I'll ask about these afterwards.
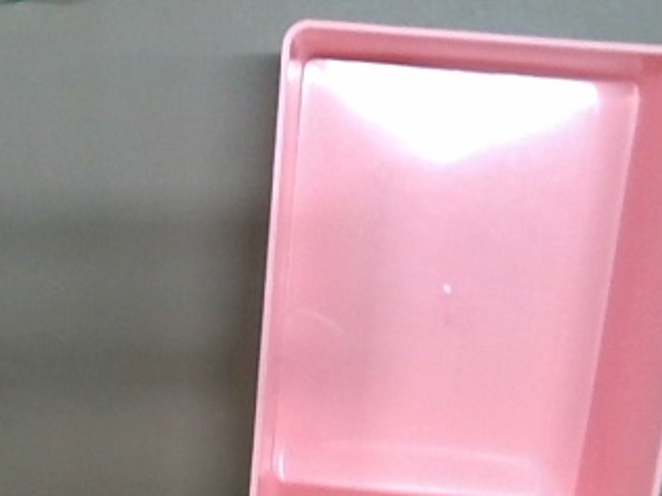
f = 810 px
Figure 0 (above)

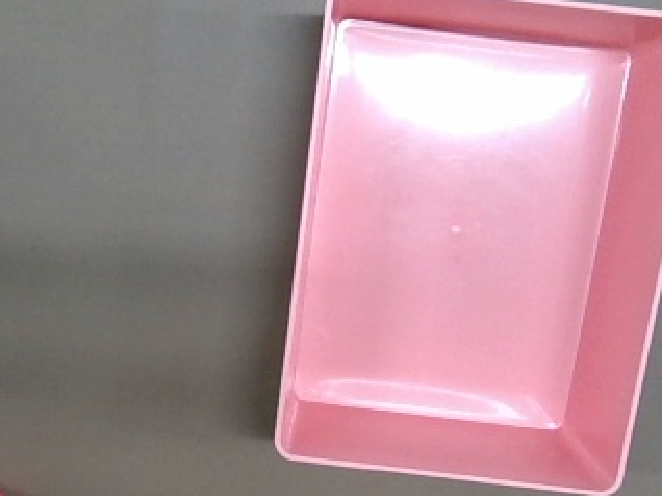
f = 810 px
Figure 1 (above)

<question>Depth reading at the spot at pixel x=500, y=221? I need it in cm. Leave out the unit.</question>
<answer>63.1</answer>
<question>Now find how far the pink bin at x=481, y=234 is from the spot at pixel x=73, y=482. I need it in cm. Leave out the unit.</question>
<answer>39.1</answer>
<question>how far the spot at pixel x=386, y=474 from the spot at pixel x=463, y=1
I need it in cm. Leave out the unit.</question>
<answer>36.9</answer>
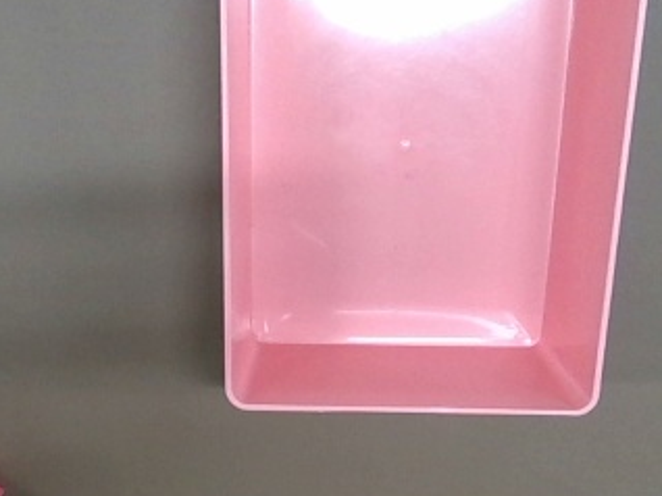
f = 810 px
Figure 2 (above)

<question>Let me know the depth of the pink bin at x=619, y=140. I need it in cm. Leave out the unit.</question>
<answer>49.9</answer>
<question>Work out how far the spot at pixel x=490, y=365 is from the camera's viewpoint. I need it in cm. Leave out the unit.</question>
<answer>59.0</answer>
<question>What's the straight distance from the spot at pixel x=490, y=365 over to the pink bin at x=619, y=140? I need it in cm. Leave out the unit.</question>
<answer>18.4</answer>
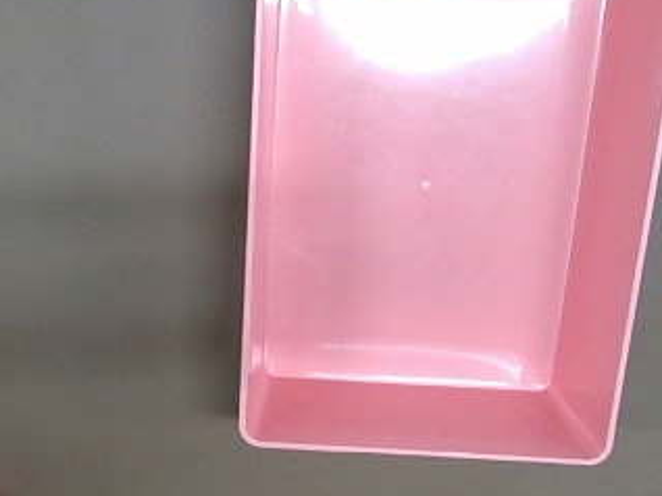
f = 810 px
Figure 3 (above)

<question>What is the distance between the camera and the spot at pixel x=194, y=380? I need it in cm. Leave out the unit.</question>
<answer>61.2</answer>
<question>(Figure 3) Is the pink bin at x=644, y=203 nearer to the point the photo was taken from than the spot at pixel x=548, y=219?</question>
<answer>Yes.</answer>
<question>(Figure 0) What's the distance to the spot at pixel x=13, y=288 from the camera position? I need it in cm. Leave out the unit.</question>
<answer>55.2</answer>
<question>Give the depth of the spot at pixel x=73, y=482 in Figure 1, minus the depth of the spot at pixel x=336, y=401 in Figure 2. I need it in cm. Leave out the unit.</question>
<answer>12.3</answer>
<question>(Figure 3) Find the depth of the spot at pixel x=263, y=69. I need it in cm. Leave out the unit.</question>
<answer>49.4</answer>
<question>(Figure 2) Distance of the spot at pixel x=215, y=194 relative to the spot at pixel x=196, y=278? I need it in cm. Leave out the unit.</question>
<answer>6.6</answer>
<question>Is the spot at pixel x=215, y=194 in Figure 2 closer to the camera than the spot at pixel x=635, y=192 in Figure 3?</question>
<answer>No.</answer>
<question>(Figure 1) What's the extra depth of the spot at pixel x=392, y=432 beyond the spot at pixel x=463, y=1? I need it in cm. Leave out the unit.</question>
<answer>8.3</answer>
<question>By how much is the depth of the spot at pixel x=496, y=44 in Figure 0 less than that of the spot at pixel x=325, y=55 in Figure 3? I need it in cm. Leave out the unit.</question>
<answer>11.3</answer>
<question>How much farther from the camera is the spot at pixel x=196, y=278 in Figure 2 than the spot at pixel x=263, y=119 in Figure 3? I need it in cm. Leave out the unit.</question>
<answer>9.1</answer>
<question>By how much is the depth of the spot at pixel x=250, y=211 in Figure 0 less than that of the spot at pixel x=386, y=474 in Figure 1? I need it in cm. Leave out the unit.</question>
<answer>11.2</answer>
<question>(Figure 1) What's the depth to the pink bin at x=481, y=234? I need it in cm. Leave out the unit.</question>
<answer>63.2</answer>
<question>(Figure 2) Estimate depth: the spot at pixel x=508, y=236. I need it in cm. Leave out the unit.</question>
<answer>60.0</answer>
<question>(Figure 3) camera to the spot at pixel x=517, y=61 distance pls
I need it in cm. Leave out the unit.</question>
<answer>56.6</answer>
